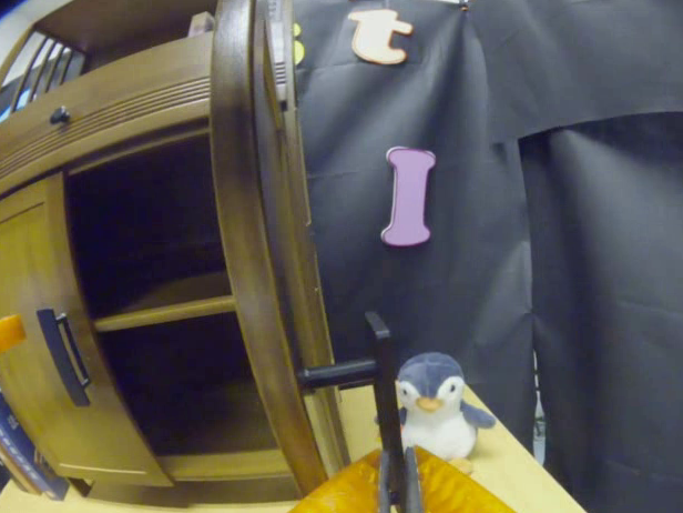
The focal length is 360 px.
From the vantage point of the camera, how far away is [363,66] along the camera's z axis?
0.630 meters

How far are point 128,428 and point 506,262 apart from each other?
1.980ft

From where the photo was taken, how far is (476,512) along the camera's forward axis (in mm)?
67

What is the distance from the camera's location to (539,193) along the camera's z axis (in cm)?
50.0

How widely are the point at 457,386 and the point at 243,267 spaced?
0.175 m

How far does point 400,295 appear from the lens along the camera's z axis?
59.8 centimetres

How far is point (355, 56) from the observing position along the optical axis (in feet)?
2.056

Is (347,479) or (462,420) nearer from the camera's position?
(347,479)

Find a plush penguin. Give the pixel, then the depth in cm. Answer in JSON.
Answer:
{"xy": [436, 408], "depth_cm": 21.1}

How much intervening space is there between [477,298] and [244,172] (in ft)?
1.841

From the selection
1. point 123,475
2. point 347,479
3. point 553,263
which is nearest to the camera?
point 347,479

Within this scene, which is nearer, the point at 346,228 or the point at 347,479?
the point at 347,479

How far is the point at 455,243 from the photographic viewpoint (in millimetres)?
609

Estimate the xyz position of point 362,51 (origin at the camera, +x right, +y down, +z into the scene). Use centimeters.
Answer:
(2.5, -49.4, 62.9)

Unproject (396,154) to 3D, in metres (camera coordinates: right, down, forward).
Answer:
(0.090, -0.204, 0.593)

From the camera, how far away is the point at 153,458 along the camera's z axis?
0.186 meters

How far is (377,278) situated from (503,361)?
0.286m

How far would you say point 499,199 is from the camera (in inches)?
23.73
